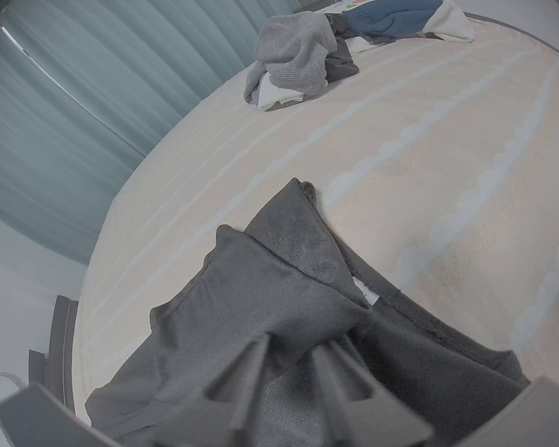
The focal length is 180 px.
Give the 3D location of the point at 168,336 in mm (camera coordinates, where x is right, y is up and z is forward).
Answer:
(-103, -101, 134)

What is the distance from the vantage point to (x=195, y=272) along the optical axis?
0.172m

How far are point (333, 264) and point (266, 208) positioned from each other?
68mm

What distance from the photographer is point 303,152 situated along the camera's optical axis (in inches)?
7.08

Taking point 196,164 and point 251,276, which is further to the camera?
point 196,164

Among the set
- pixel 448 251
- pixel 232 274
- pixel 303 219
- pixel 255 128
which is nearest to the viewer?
pixel 448 251

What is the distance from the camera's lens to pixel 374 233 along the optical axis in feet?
0.354

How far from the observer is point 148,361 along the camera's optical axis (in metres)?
0.151

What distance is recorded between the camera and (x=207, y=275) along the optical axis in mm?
176

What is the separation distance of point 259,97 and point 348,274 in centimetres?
30.2

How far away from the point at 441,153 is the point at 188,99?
4.841 ft

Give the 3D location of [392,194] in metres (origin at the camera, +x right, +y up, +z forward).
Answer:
(0.078, 0.021, 0.114)

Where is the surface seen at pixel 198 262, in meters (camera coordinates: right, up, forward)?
(-0.084, -0.039, 0.177)

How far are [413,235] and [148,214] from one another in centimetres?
44.1

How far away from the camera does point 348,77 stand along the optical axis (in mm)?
230

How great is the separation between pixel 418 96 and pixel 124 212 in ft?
2.605

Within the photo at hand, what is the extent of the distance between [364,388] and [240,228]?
5.95 inches

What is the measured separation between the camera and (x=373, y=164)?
0.133 meters

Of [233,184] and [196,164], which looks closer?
[233,184]

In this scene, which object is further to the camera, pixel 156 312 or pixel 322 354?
pixel 156 312

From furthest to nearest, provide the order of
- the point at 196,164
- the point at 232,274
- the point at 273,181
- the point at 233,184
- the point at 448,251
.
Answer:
the point at 196,164 → the point at 233,184 → the point at 273,181 → the point at 232,274 → the point at 448,251

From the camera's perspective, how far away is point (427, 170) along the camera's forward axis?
0.108 m

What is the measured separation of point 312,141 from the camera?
7.19 inches
